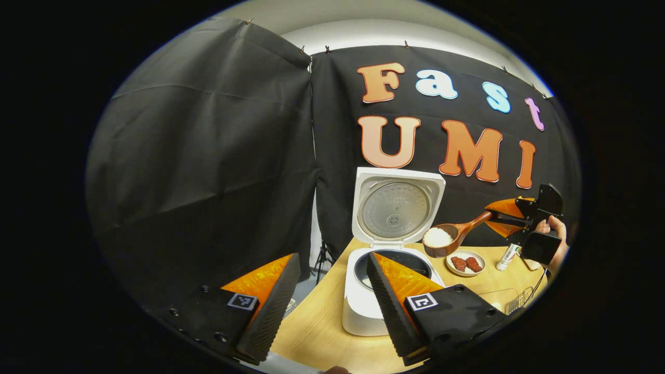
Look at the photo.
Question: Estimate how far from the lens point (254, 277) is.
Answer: 3.9 inches

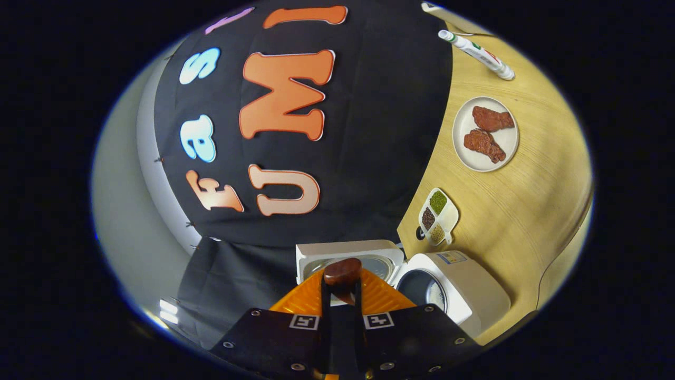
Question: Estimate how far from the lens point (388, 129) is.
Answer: 21.7 inches

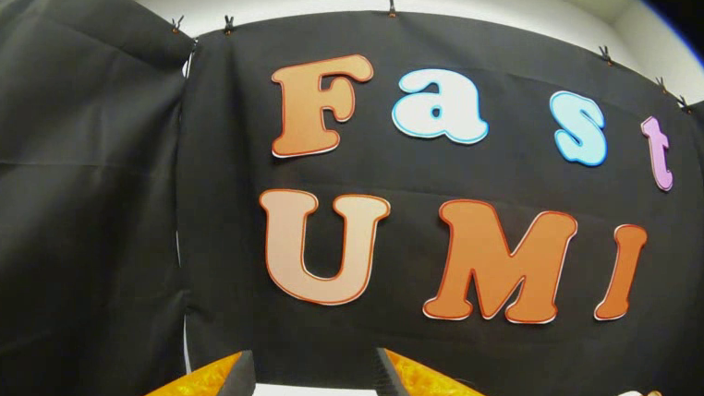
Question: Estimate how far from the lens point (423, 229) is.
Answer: 26.0 inches

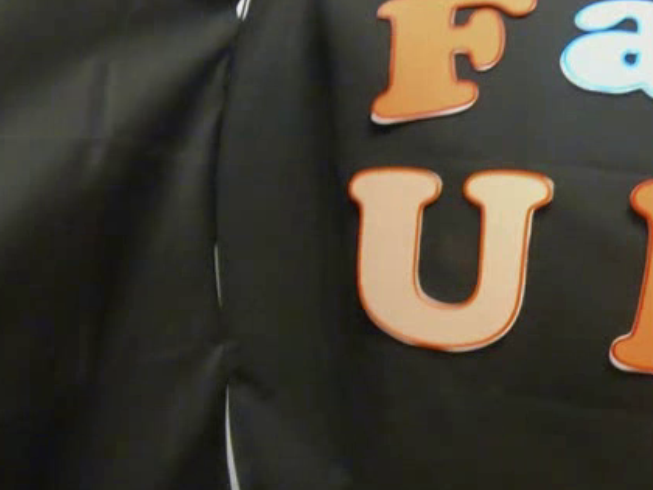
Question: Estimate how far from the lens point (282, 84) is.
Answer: 39.6 inches

